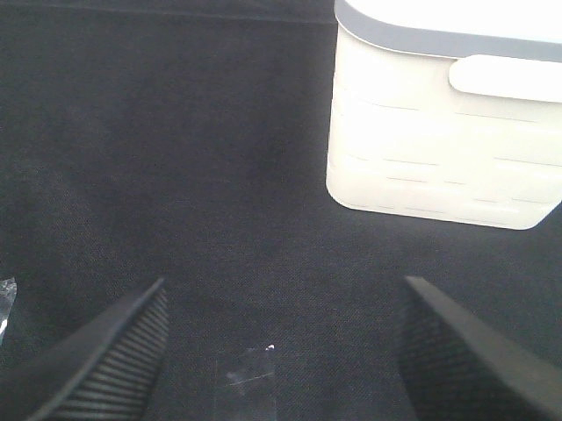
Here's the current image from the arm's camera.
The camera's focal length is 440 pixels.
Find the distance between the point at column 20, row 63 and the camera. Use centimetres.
The depth is 55.6 centimetres.

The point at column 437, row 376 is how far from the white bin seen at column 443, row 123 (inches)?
10.4 inches or so.

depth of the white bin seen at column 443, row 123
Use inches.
Approximately 12.8 inches.

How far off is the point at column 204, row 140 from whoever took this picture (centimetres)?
That's 49.0 centimetres.

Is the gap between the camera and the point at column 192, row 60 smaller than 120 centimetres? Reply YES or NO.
YES

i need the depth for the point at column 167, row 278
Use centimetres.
I'd estimate 38.2 centimetres.

